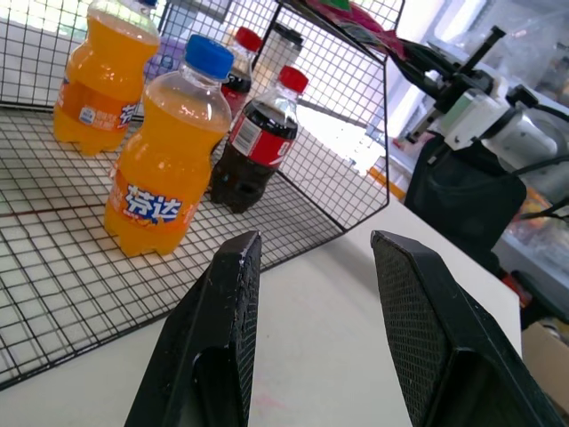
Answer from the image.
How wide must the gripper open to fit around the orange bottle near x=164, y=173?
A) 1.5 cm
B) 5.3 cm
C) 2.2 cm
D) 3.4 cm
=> B)
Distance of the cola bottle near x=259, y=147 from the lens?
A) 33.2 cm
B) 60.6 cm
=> A)
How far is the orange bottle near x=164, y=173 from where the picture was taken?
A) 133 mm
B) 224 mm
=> B)
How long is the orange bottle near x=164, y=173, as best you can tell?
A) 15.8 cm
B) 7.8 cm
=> A)
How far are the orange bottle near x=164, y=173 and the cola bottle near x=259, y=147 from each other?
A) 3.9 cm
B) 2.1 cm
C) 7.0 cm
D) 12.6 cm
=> D)
